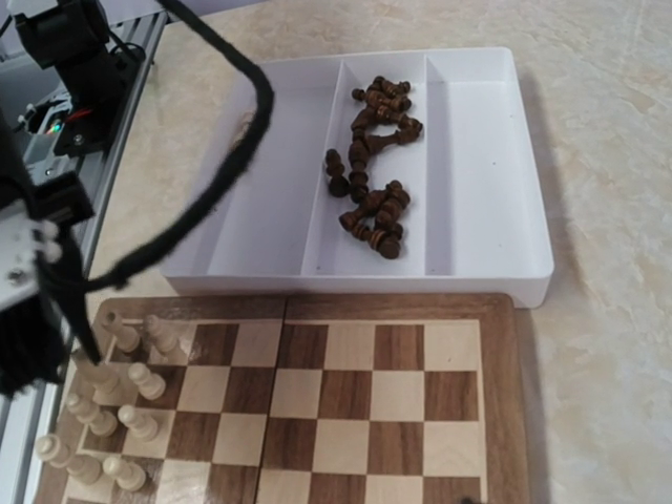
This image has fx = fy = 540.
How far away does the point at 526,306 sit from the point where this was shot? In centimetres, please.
I'd say 34.0cm.
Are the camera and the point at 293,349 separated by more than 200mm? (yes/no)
Yes
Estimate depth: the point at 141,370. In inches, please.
Its depth is about 11.9in.
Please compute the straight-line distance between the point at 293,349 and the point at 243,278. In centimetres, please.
Roughly 6.0cm.
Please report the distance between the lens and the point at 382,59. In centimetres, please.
I'd say 50.0cm.
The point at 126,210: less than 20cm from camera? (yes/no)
No
